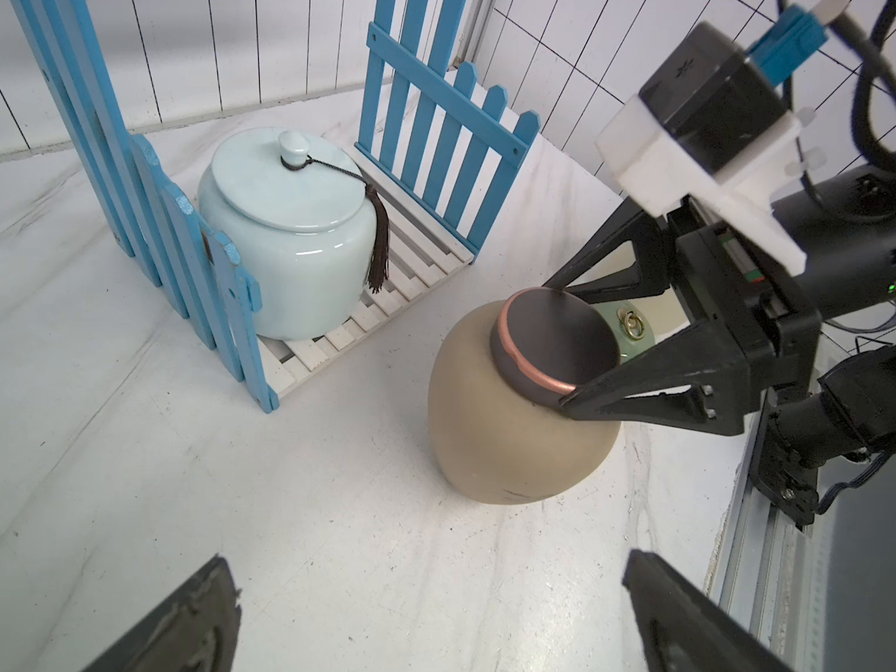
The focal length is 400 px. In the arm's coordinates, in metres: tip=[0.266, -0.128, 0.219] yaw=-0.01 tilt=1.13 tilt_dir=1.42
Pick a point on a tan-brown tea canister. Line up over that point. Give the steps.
Tan-brown tea canister: at (512, 432)
Going straight down, the gripper lands at: (331, 626)
Gap right in the picture ~ 0.070 m
Gap up in the picture ~ 0.075 m
Picture right, in the arm's axes = (cos(yaw), sin(yaw)) = (cos(-0.01), sin(-0.01)) = (1.000, -0.010)
Picture up, in the arm's axes = (-sin(yaw), cos(yaw)) = (0.010, 1.000)
Move = gap right * picture right + gap up * picture up = 0.070 * (1.000, -0.010) + 0.075 * (0.010, 1.000) = (0.071, 0.074) m
Goal = tip + move = (0.266, -0.128) + (0.071, 0.074) = (0.337, -0.054) m
Distance to move = sqrt(0.071**2 + 0.074**2) = 0.103 m
Lined up before moving (within 0.02 m)? 0.103 >= 0.02, so no
